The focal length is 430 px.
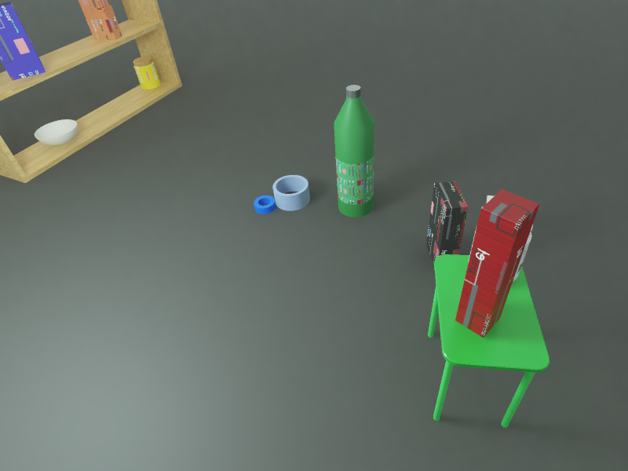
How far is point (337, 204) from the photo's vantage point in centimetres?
109.7

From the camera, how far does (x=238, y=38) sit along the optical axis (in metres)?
2.17

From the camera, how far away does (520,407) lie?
676 mm

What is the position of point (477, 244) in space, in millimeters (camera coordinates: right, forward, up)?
(183, 476, -10)

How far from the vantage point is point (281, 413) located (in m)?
0.70

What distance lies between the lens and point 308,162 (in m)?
1.26

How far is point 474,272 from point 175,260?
70.9 cm

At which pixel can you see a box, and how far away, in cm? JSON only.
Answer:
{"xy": [494, 260], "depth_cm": 47.0}

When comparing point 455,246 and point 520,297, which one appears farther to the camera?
point 455,246

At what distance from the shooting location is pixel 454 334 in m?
0.56

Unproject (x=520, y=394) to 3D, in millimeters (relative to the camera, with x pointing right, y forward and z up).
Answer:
(284, 586, -219)

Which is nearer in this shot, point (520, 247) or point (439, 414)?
point (520, 247)

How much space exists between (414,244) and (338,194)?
0.22 meters

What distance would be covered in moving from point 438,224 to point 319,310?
11.52 inches

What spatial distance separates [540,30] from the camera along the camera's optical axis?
1.90 m

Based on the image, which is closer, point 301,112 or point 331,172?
point 331,172

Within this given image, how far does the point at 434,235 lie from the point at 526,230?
434 mm

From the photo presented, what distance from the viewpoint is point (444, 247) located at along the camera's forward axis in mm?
855
